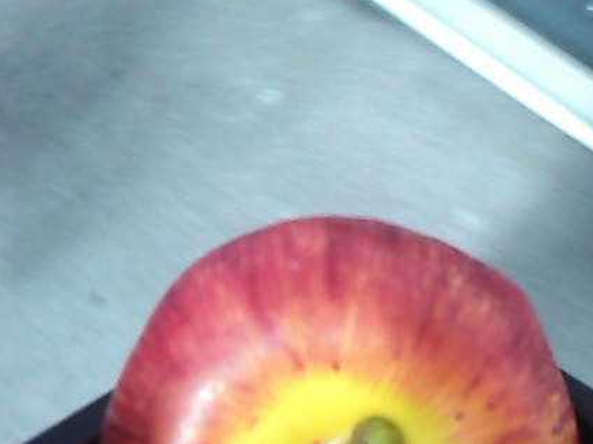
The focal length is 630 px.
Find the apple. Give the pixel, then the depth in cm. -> (343, 427), 7.7cm
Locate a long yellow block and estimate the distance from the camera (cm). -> Can't see any long yellow block.
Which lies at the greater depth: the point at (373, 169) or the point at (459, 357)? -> point at (373, 169)
